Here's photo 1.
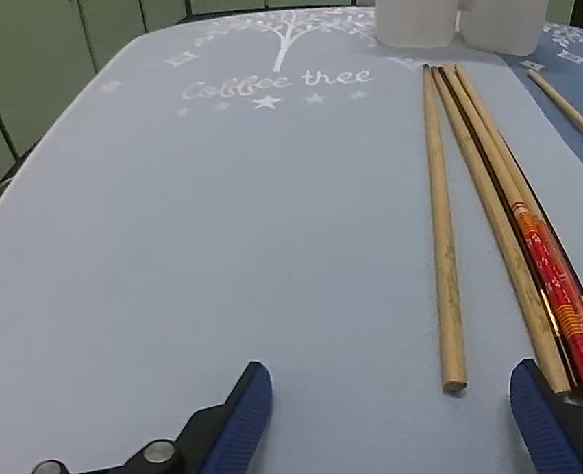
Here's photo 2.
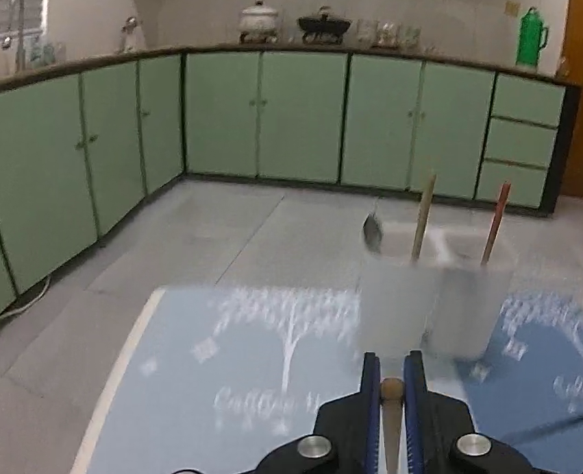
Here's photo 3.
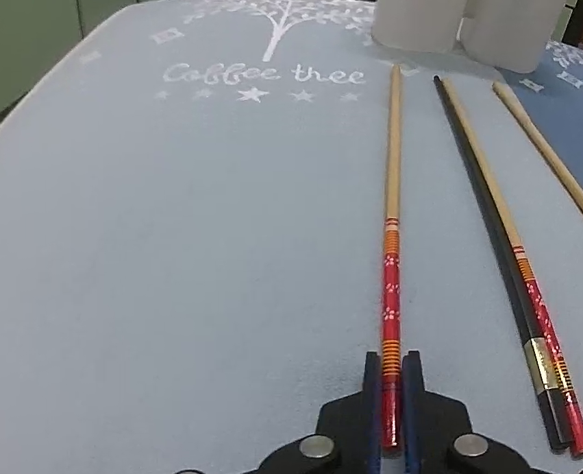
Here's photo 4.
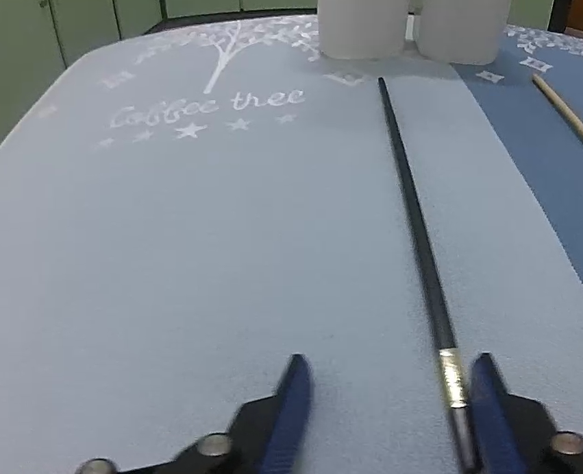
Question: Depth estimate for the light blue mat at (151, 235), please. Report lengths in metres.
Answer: 0.182 meters.

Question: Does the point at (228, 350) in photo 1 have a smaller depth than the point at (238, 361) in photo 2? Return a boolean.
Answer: True

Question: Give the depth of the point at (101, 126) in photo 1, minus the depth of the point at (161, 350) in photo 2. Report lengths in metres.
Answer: -0.168 meters.

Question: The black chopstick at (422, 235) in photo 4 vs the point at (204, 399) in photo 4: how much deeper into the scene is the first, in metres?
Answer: 0.033 meters.

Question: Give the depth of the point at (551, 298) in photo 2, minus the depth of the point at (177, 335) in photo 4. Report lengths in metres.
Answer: 0.359 meters.

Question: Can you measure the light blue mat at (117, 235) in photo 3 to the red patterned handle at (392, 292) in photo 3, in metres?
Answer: 0.113 meters.

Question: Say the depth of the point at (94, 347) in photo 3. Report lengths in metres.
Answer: 0.133 meters.

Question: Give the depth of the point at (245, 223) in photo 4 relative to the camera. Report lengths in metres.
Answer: 0.180 meters.

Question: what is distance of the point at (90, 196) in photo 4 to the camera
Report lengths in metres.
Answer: 0.208 meters.

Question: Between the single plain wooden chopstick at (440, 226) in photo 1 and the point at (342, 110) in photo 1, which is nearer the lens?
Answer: The single plain wooden chopstick at (440, 226) in photo 1.

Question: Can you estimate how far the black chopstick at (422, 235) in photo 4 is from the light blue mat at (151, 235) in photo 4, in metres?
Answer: 0.117 meters.

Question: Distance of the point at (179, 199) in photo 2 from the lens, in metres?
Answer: 2.246 meters.

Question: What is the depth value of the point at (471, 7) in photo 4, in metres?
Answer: 0.251 meters.

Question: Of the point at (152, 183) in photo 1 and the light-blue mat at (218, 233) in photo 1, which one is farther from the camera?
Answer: The point at (152, 183) in photo 1.

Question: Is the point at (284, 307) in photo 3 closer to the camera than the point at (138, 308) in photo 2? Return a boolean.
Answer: True

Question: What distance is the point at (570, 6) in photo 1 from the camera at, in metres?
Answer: 1.515 meters.

